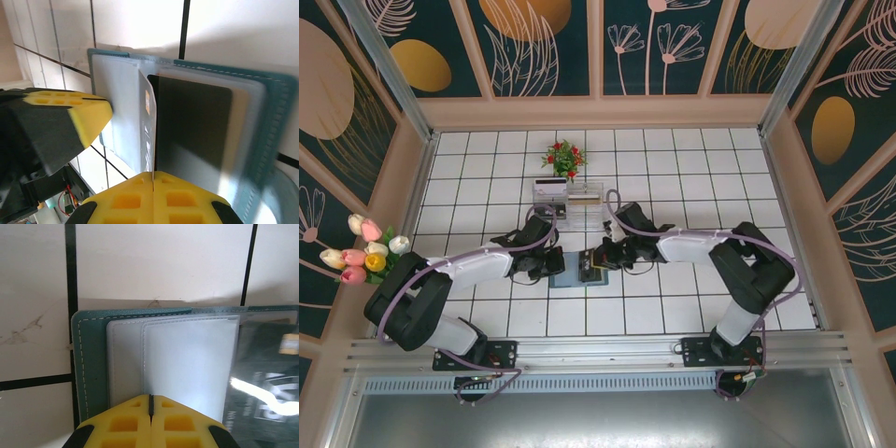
Estimate the distance between the camera and the dark card at <193, 125>. (Unit: centimeters)
Answer:
Approximately 10.0 cm.
Estimate the distance between the camera and pixel <53, 44>. (Unit: centimeters)
Answer:
Approximately 24.8 cm.
Estimate the distance between the camera and the grey credit card at <147, 133>. (Unit: centimeters)
Answer:
Approximately 12.5 cm.
Estimate the distance between the camera and the holder at <273, 121>. (Unit: centimeters)
Answer:
Approximately 7.6 cm.
Estimate the distance between the camera and pixel <253, 58>. (Unit: centimeters)
Answer:
Approximately 7.8 cm.
Estimate the distance between the camera and pixel <104, 156>. (Unit: centimeters)
Answer:
Approximately 22.8 cm.
